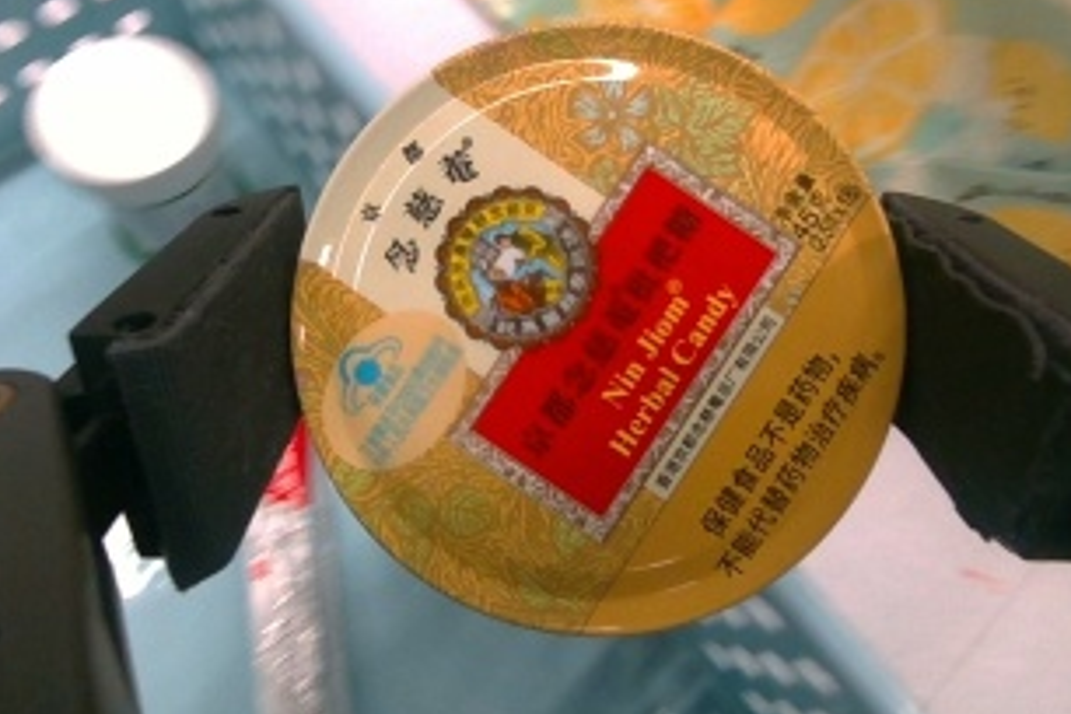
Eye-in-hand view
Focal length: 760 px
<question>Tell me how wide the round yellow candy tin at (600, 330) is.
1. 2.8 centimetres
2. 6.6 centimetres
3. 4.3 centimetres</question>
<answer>2.</answer>
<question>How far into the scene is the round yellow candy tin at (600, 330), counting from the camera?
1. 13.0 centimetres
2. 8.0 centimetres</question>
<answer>2.</answer>
